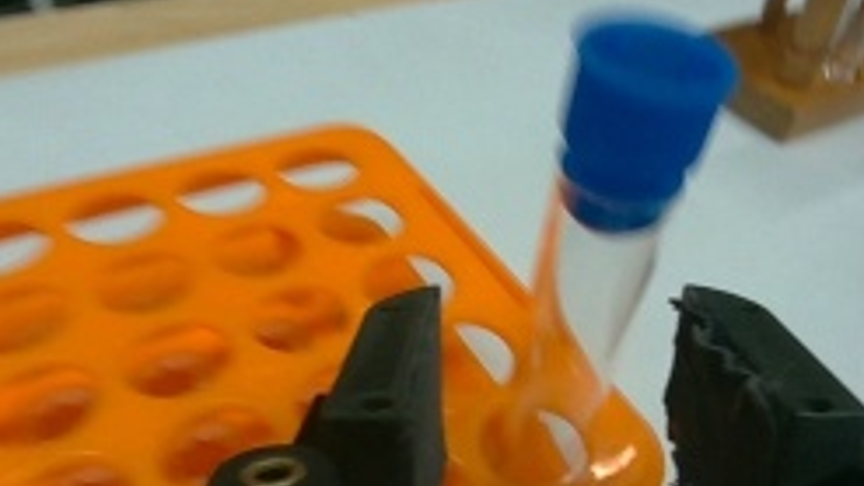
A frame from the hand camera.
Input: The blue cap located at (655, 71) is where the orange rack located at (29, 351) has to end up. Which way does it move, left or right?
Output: right
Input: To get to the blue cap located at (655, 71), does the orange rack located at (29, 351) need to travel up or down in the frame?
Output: up
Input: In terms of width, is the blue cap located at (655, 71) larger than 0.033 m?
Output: No.
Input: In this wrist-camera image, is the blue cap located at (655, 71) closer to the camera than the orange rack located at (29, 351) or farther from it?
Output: closer
